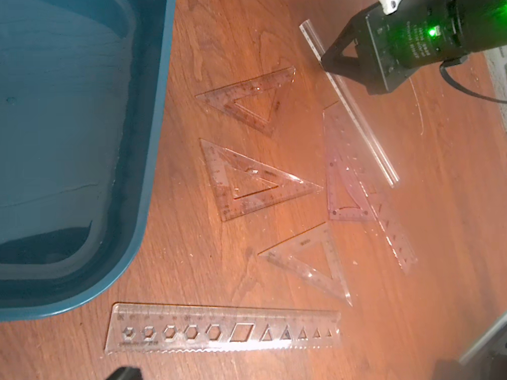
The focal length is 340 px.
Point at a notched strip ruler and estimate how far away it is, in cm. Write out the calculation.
Position in the image: (336, 118)
Edges: (328, 107), (411, 269)
Span in the image = sqrt((411 - 328)^2 + (269 - 107)^2) = 182 px
Actual span ≈ 20.7 cm
Distance = focal length * actual span / span in the image = 340 * 20.7 / 182 = 38.7 cm
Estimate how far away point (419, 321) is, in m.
0.403
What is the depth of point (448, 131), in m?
0.509
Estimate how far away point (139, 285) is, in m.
0.251
